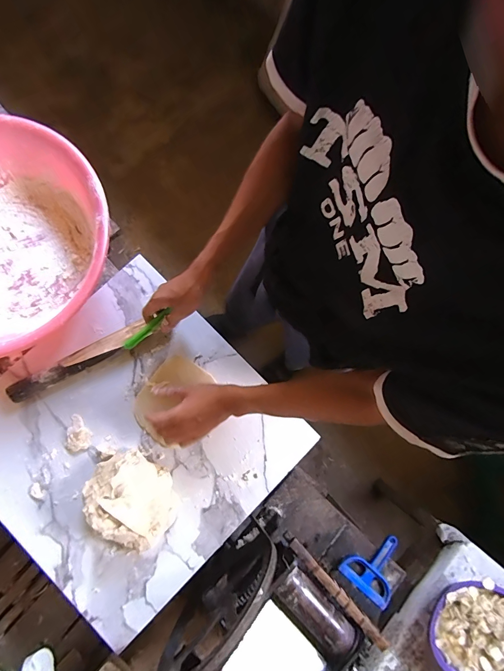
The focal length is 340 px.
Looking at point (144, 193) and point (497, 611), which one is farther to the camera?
point (144, 193)

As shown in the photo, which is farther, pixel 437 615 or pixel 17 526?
pixel 437 615

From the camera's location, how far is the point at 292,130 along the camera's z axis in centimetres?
41.2

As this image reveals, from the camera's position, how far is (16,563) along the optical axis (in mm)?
929

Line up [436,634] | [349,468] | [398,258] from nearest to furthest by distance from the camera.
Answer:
1. [398,258]
2. [436,634]
3. [349,468]

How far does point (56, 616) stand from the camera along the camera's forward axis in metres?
0.91

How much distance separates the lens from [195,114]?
1740 mm

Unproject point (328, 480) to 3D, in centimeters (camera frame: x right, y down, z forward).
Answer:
(31.3, 59.2, 137.2)

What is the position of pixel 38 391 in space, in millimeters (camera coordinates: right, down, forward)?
(-376, 99, 596)

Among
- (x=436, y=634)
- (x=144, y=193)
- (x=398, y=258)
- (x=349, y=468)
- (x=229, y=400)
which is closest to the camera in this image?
(x=398, y=258)

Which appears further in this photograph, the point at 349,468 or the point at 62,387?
the point at 349,468

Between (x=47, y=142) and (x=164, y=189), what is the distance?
1.20m

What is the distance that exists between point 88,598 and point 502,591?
87.4 centimetres

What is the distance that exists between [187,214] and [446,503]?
1773mm

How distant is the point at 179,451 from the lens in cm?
61.0

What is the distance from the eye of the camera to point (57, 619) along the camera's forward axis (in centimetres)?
90.5

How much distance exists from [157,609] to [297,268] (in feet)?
2.02

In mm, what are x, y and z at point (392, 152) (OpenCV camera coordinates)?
(106, -138, 254)

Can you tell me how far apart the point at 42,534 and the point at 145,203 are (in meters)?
1.49

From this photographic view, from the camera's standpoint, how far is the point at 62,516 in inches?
23.00

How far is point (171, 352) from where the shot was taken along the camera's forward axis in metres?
0.64

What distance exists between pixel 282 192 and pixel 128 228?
1.32 meters

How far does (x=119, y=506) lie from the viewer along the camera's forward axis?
51.4 cm
